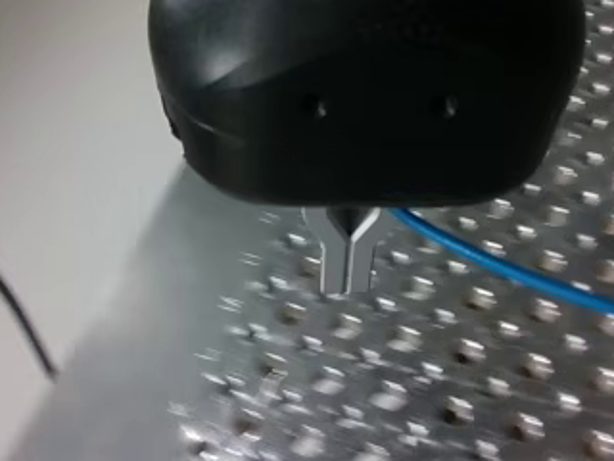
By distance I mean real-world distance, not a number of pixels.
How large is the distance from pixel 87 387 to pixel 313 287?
0.084 m

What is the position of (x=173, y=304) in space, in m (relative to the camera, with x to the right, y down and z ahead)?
(-0.049, 0.027, 0.212)

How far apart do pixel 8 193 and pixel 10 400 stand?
0.104m

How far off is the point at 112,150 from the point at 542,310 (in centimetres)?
19.6

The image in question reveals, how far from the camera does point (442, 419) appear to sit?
0.174m

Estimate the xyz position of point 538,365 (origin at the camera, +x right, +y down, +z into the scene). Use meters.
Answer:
(0.072, 0.042, 0.180)

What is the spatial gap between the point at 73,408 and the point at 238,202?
0.319 feet

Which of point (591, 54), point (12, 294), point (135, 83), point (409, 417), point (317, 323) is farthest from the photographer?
point (135, 83)

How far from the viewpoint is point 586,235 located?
0.206 meters

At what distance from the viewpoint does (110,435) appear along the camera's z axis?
185mm

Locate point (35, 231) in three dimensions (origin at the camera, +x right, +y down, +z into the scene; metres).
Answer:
(-0.115, 0.000, 0.248)

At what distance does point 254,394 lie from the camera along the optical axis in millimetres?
187

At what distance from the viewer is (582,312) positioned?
0.189m

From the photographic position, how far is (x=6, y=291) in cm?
23.2

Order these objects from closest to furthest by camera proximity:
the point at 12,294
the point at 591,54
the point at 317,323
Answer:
1. the point at 317,323
2. the point at 12,294
3. the point at 591,54

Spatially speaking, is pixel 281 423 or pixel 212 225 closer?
pixel 281 423

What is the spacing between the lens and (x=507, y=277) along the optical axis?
0.655ft

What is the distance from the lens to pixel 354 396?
0.182 m

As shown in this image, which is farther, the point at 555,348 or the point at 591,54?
the point at 591,54

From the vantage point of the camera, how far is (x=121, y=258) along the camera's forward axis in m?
0.232

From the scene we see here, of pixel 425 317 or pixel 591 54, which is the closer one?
pixel 425 317
